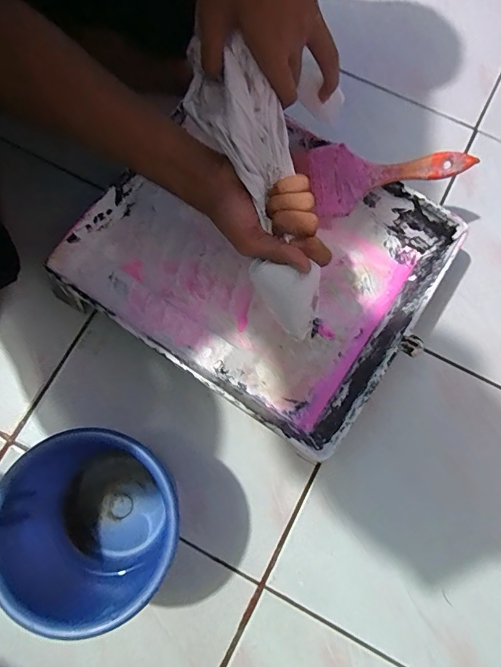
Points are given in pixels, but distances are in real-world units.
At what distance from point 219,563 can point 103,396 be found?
21.3cm

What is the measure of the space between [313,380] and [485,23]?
562 mm

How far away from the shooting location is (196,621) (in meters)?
0.418

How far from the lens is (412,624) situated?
41.2 centimetres

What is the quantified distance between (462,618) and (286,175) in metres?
0.458

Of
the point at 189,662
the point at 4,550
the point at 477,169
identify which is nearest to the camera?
the point at 4,550

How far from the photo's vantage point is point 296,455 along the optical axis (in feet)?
1.496

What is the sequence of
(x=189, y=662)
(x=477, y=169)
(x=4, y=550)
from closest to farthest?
(x=4, y=550) → (x=189, y=662) → (x=477, y=169)

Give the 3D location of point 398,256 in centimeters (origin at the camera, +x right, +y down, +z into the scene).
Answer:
(17.8, -9.2, 49.9)

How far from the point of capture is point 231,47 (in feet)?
1.028

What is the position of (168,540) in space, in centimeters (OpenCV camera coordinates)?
(-6.2, 15.7, 31.7)

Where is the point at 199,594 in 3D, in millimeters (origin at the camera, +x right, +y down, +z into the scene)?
(-51, 264, 422)

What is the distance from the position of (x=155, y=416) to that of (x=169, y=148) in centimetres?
26.9

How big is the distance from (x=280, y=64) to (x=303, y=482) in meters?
0.385

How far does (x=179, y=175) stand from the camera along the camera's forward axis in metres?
0.370

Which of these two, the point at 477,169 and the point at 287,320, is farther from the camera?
the point at 477,169

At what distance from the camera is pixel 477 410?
45.8cm

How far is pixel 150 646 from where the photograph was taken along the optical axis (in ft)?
1.355

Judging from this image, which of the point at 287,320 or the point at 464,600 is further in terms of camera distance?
the point at 464,600

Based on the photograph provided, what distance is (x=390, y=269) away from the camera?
495 millimetres

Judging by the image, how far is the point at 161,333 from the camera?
0.446m

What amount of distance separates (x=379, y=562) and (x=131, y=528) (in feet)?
0.831

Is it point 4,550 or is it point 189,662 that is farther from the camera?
point 189,662
